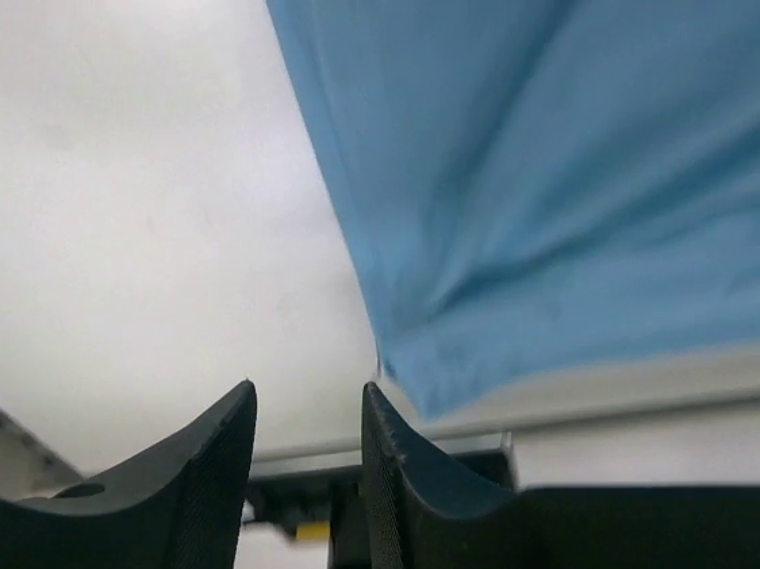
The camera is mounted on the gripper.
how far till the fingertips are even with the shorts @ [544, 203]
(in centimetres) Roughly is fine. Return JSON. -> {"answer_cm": 10}
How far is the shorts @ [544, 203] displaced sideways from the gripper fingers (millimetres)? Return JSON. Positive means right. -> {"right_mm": 94}
